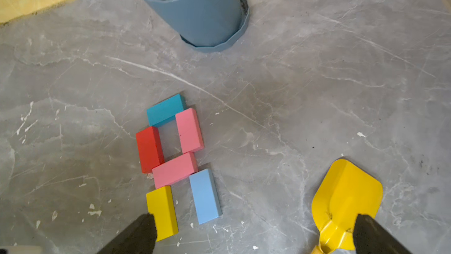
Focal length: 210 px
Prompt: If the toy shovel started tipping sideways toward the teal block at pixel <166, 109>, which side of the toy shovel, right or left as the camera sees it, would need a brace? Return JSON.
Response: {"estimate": "left"}

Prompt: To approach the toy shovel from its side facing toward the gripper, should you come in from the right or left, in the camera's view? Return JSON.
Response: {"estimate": "left"}

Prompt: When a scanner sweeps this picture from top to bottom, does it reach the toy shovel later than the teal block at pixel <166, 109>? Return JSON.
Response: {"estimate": "yes"}

